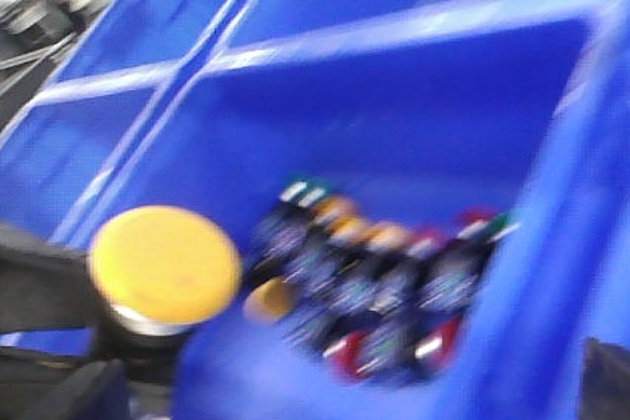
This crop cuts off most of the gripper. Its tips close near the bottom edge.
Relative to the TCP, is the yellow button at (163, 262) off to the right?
No
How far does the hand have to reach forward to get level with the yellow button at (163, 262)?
77 mm
